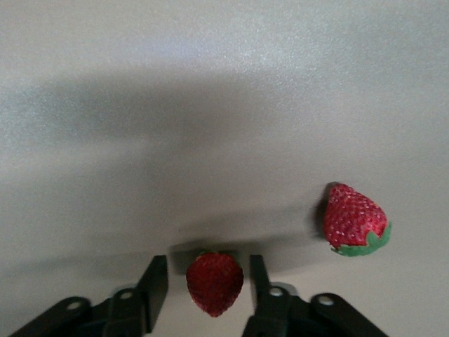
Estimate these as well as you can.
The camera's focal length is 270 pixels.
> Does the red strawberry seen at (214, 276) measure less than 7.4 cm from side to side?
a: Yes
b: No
a
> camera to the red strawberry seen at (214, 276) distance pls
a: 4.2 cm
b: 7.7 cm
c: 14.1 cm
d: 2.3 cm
c
